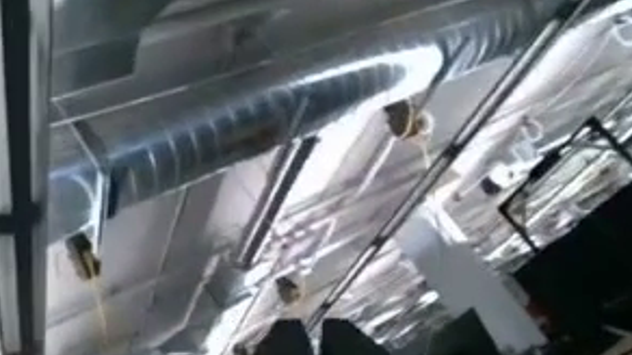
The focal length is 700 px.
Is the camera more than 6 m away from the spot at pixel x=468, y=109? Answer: no
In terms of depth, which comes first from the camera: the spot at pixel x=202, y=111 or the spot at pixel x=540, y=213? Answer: spot at pixel x=202, y=111
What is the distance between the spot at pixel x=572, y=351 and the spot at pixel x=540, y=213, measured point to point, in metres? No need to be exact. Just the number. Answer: 0.8
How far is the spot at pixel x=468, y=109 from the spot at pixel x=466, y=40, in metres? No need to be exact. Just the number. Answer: 0.8
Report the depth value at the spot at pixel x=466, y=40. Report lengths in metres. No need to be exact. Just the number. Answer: 2.6
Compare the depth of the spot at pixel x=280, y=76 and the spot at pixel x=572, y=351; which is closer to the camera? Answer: spot at pixel x=280, y=76
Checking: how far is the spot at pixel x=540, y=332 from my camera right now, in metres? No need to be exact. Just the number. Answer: 3.9
